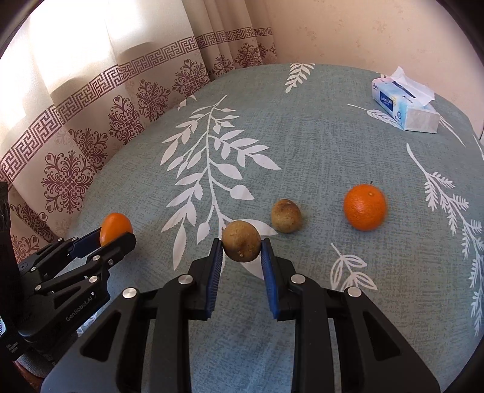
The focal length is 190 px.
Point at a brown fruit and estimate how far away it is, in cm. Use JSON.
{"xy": [241, 244], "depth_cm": 11.2}
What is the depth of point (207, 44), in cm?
43.9
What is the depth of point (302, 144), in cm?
21.9
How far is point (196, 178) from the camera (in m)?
0.23
